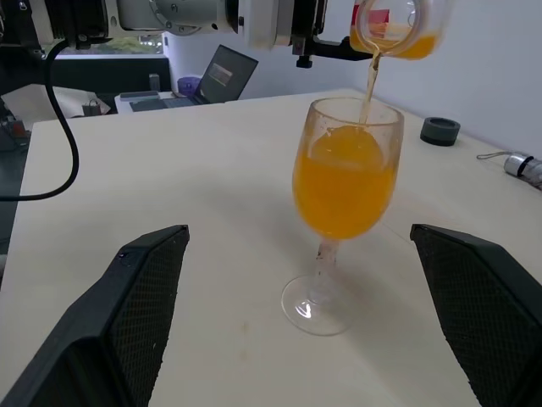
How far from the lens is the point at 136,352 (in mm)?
66

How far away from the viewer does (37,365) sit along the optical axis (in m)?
0.054

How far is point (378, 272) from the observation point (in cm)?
33.3

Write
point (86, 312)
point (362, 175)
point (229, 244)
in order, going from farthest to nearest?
1. point (229, 244)
2. point (362, 175)
3. point (86, 312)

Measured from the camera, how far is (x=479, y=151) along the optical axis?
618 millimetres

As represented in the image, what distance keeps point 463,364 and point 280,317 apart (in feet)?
0.713

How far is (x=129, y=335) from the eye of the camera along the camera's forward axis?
6.3 cm

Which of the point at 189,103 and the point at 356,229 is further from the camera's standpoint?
the point at 189,103

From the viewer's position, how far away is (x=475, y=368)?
0.240ft

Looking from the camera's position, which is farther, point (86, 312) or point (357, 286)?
point (357, 286)

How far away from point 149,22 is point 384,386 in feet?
1.109

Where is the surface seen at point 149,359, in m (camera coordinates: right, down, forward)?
(-0.025, 0.034, 0.071)

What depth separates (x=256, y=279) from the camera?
32.0 cm

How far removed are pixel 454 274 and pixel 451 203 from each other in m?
0.427

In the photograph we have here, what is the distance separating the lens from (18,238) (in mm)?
358

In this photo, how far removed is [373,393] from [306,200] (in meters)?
0.143

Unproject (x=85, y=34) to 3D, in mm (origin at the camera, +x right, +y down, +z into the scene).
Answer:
(-147, -137, 269)

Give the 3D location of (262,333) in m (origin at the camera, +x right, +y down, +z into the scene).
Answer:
(-0.003, 0.106, 0.270)

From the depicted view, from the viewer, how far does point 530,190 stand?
0.497m

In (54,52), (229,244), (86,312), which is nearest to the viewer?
(86,312)

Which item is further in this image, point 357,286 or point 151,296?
point 357,286

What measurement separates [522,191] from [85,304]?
60.1 centimetres
